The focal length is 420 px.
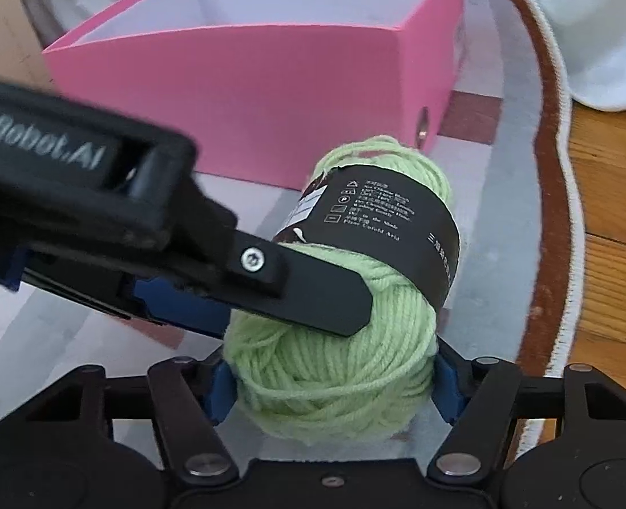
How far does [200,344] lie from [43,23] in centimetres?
55.2

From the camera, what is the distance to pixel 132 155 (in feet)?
0.21

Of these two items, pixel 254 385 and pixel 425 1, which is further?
pixel 425 1

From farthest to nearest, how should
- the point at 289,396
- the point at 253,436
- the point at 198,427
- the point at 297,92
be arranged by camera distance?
1. the point at 297,92
2. the point at 253,436
3. the point at 289,396
4. the point at 198,427

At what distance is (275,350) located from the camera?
10.7 cm

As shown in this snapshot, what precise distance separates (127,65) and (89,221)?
0.22 m

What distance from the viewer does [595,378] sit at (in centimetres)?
7.7

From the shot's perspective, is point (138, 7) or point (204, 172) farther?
point (138, 7)

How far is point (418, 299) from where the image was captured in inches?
4.43

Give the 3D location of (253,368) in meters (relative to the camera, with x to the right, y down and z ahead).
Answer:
(-0.016, 0.030, 0.108)

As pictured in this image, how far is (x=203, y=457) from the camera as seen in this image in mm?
60

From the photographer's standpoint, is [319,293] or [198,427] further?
[319,293]

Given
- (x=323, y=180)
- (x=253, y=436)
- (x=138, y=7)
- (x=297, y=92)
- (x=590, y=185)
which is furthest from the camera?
(x=138, y=7)

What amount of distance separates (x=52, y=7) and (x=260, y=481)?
2.083 feet

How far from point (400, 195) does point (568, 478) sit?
9.4 cm

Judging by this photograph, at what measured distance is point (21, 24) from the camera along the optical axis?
0.38 metres

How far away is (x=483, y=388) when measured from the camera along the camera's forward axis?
81 mm

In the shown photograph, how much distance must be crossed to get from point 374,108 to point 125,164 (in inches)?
5.95

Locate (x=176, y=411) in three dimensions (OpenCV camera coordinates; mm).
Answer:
(-26, 29, 73)

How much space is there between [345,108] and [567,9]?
0.23 m

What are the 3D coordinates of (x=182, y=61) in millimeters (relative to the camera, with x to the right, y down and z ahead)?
(-75, -108, 216)

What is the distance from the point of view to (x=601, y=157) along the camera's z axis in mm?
254

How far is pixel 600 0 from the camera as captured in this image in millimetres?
230
